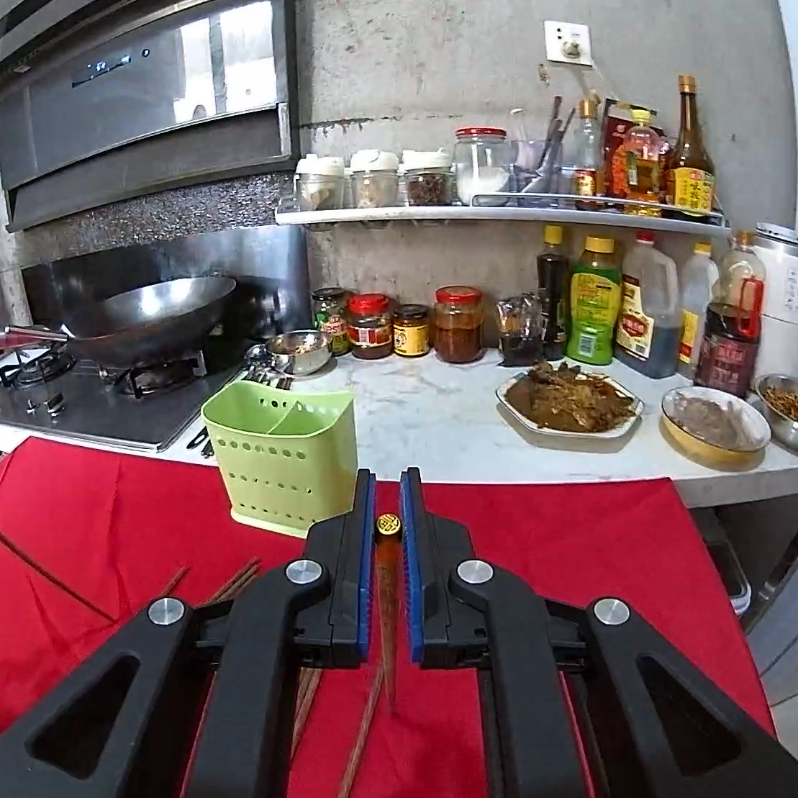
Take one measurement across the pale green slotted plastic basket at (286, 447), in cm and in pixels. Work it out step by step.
True span ≈ 15.1 cm
Edge pixels: (269, 530), (285, 390)
Apparent span = √((285 − 269)² + (530 − 390)²) = 141 px
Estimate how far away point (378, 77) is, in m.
0.691
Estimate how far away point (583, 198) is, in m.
0.639
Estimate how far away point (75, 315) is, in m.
0.733
